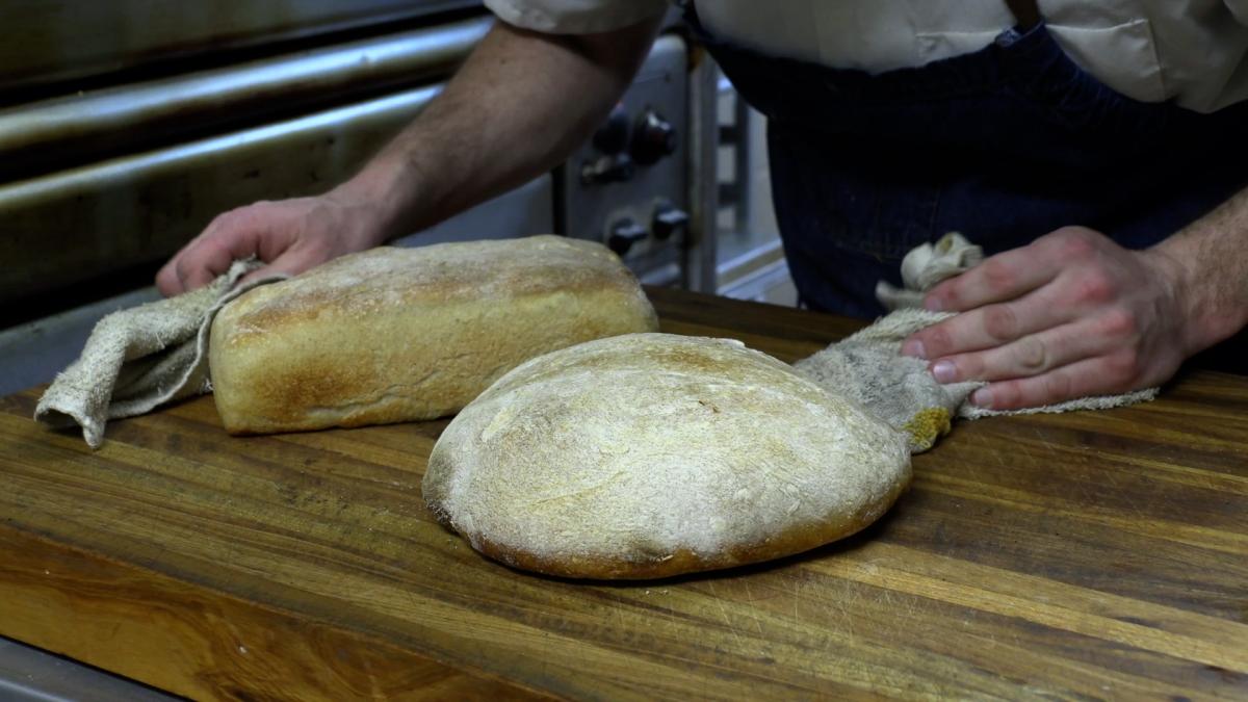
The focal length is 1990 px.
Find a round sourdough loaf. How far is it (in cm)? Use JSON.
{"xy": [660, 461], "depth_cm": 104.6}
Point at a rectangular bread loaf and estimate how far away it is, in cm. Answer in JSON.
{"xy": [411, 330], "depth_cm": 123.2}
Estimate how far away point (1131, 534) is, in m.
1.088
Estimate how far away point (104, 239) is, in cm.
143.0
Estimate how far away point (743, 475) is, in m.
1.045
